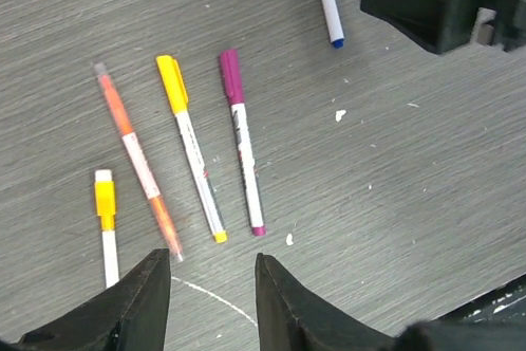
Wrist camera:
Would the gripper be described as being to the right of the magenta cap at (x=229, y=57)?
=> no
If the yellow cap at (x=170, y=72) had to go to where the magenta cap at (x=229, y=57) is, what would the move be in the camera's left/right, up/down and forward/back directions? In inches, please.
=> right 1.7, up 0.5, forward 0.2
